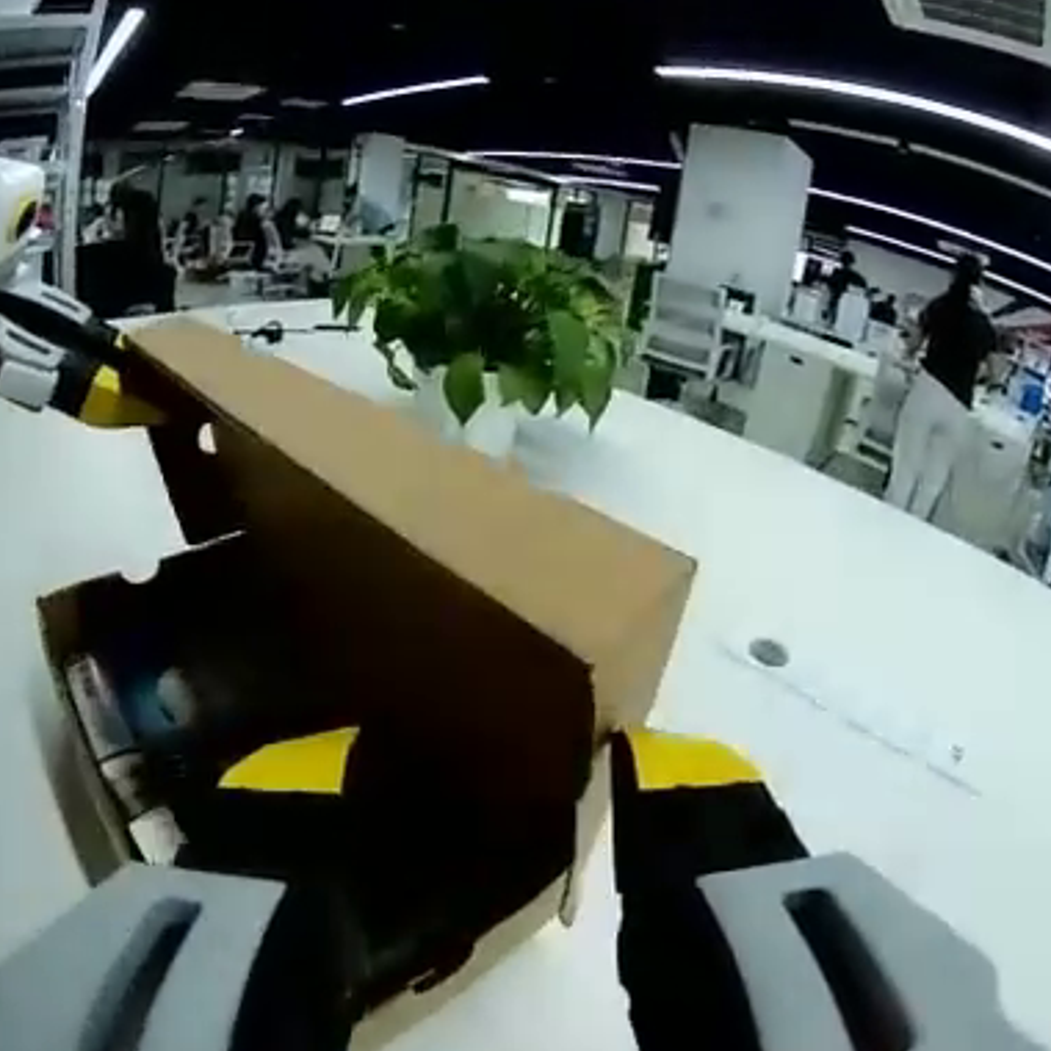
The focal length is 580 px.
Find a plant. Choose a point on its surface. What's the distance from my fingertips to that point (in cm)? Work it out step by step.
Where the fingertips would meet: pixel (535, 716), depth: about 12.8 cm
Plant: pixel (513, 311), depth: about 62.8 cm
Ahead = object depth - fingertip depth = 62.8 - 12.8 = 50.0 cm
Right of the fingertips: about 1.8 cm
Down from the fingertips: about -24.1 cm
Distance = sqrt(ahead^2 + right^2 + down^2) = sqrt(50.0^2 + 1.8^2 + (-24.1)^2) = 55.5 cm
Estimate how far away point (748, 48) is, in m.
2.87
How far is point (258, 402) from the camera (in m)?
0.18
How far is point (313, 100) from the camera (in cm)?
524.5
